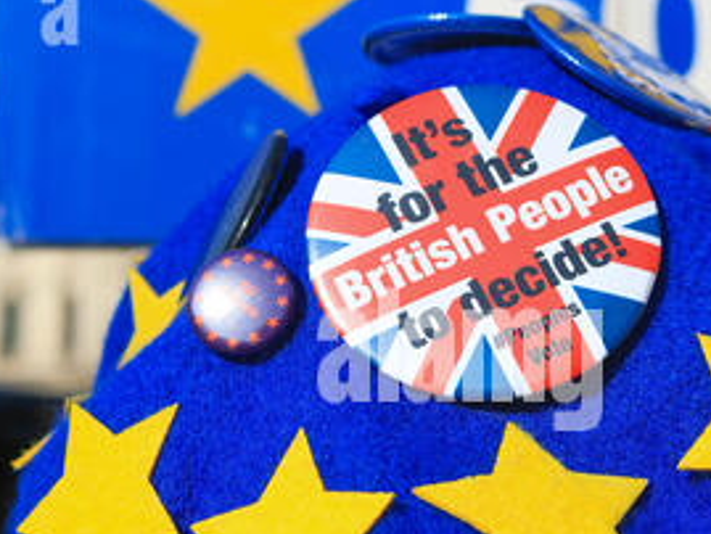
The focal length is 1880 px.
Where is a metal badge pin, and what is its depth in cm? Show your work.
Pixel: (442, 35)
Endpoints: (363, 43), (527, 27)
Apparent size = √((527 - 363)² + (43 - 27)²) = 165 px
Actual size ≈ 5.3 cm
Depth = focal length · actual size / apparent size = 1880 · 5.3 / 165 = 60.4 cm
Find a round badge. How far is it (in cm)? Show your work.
Pixel: (485, 241)
Endpoints: (307, 233), (662, 249)
Apparent size = √((662 - 307)² + (249 - 233)²) = 355 px
Actual size ≈ 10.2 cm
Depth = focal length · actual size / apparent size = 1880 · 10.2 / 355 = 54.0 cm
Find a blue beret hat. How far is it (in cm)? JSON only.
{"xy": [492, 490], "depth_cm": 52.2}
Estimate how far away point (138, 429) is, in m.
0.547
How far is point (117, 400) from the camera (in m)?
0.557
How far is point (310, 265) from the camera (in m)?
0.540
